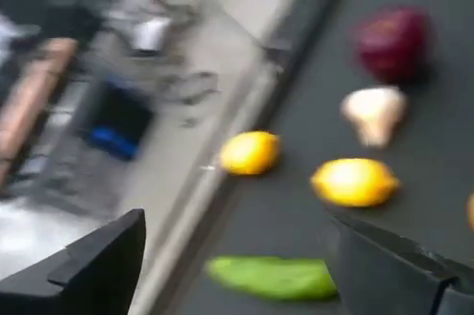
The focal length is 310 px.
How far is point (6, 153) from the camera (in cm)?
231.8
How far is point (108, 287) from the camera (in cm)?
7.8
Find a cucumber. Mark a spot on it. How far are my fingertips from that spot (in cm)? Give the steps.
Where the fingertips would meet: pixel (231, 228), depth ≈ 11.0 cm
Cucumber: pixel (271, 279), depth ≈ 33.4 cm
Forward = object depth - fingertip depth = 33.4 - 11.0 = 22.4 cm
Right of the fingertips ≈ 6.4 cm
Down from the fingertips ≈ 9.5 cm
Straight-line distance = √(forward² + right² + down²) = √(22.4² + 6.4² + 9.5²) = 25.2 cm
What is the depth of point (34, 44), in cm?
254.5
